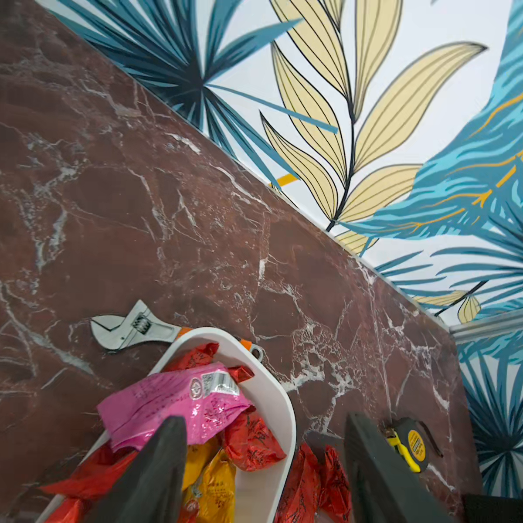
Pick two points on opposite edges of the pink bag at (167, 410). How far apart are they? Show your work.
Real span ~ 11.1 cm
Opposite edges: (103, 422), (244, 396)
Span in the image = sqrt((244 - 103)**2 + (422 - 396)**2) = 143 px
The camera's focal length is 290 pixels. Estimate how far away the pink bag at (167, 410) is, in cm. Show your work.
Depth = focal length * real span / span in the image = 290 * 11.1 / 143 = 22.5 cm
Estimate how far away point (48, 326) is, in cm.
26.7
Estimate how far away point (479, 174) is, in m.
0.50
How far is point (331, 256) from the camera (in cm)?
58.8
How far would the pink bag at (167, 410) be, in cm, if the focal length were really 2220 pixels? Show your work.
Depth = focal length * real span / span in the image = 2220 * 11.1 / 143 = 172.3 cm
